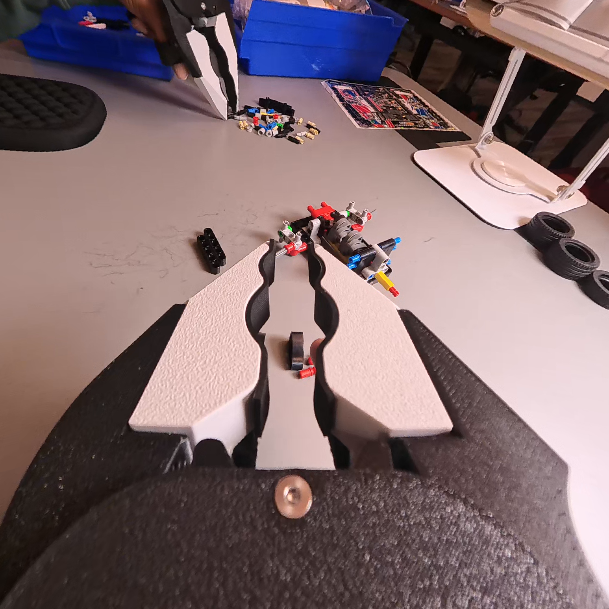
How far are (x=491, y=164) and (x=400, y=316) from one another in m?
0.463

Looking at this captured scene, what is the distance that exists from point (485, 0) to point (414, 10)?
2.132 metres

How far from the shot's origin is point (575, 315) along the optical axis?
0.310 meters

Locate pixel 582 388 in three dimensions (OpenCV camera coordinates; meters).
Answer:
(0.215, 0.063, 0.261)

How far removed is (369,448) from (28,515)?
0.057 metres

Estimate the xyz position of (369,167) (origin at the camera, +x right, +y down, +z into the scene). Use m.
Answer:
(0.083, -0.180, 0.396)

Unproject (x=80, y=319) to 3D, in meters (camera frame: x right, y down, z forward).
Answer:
(-0.149, 0.008, 0.208)

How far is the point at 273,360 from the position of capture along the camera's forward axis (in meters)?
0.220

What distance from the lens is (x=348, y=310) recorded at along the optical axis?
0.312ft

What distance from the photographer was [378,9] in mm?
538

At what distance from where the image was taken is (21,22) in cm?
28.0

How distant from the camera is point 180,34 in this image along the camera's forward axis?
0.293 metres

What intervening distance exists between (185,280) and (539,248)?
0.379 metres

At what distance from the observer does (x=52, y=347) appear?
19.5cm

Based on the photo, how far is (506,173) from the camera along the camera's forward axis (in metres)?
0.434

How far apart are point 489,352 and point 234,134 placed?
36.5 cm

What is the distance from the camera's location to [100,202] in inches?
10.62
